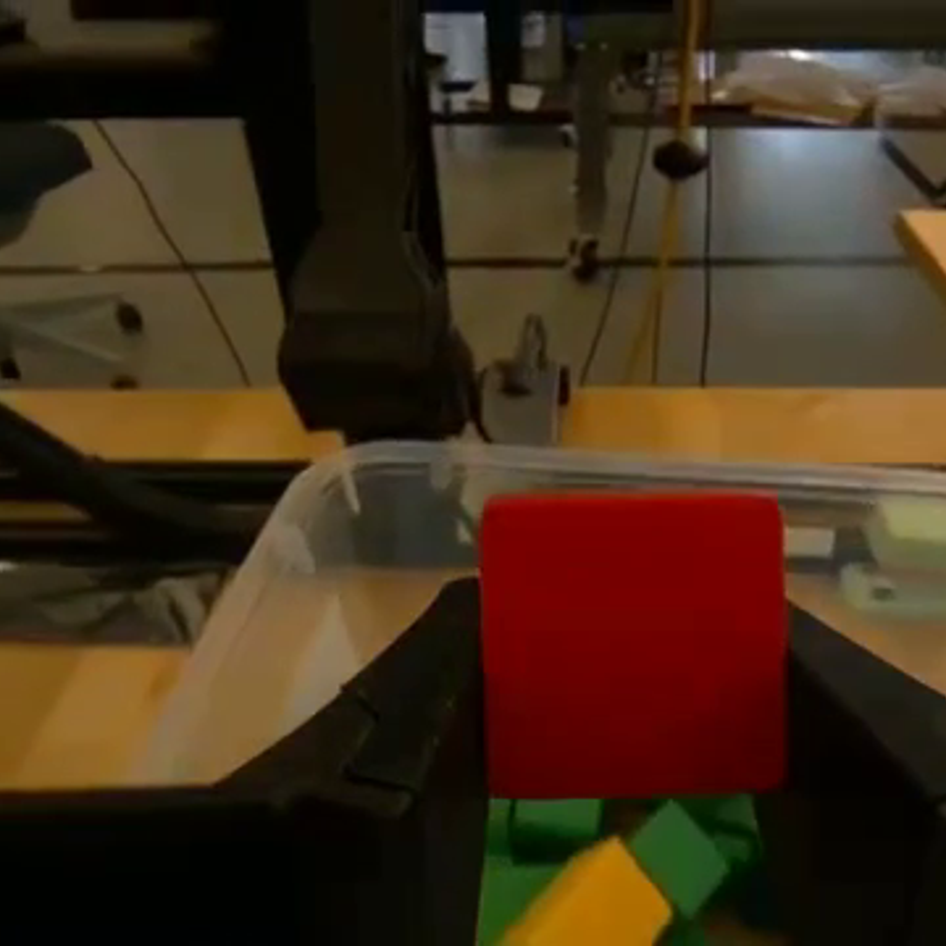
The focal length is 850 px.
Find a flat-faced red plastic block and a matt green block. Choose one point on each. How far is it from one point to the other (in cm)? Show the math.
Flat-faced red plastic block: at (626, 576), depth ≈ 8.4 cm
Matt green block: at (511, 884), depth ≈ 28.7 cm
Difference across the image ≈ 13.0 cm
Depth difference = 28.7 - 8.4 = 20.3 cm
Distance = sqrt(difference across the image^2 + depth difference^2) = sqrt(13.0^2 + 20.3^2) = 24.1 cm
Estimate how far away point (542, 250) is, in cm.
267.0
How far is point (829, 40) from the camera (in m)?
2.06
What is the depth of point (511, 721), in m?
0.08
